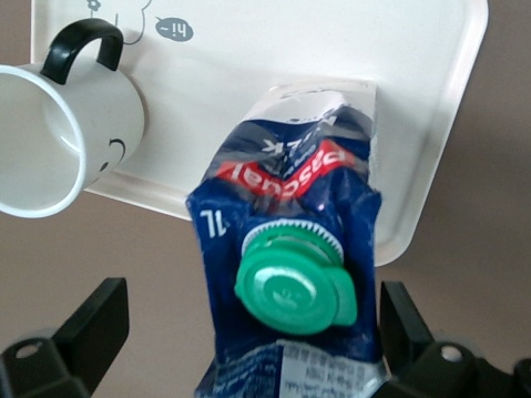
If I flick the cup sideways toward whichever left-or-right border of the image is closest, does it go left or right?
Left
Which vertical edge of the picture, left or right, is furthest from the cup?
Right
